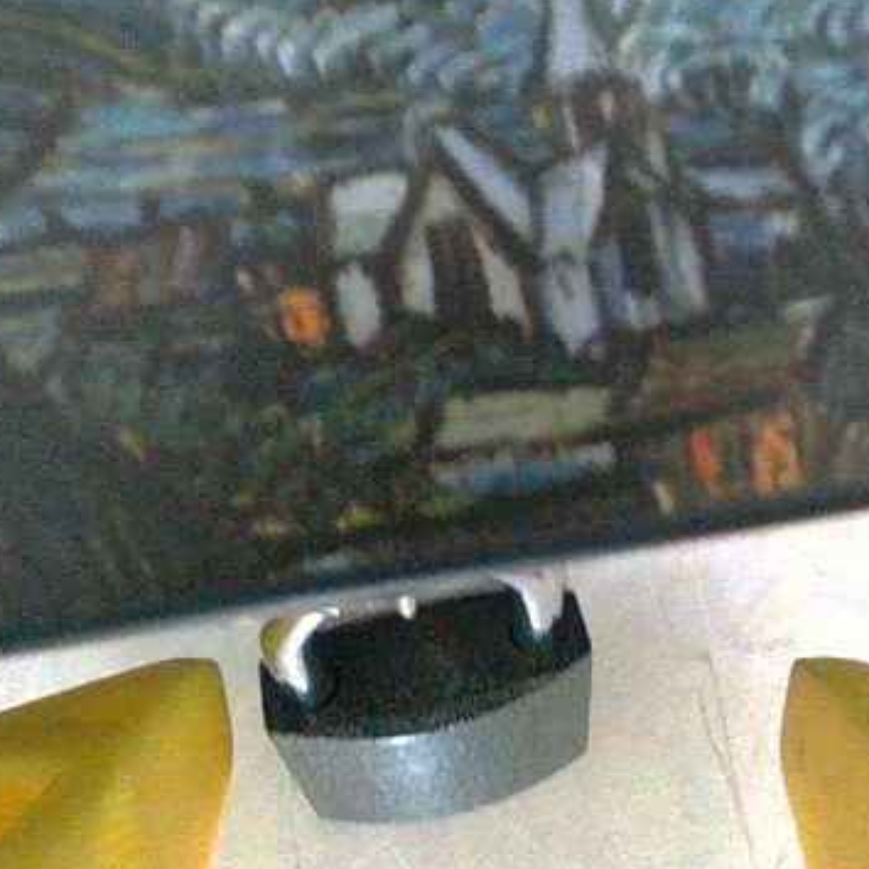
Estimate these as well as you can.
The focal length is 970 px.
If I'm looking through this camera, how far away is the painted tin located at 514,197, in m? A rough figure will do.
0.05 m.
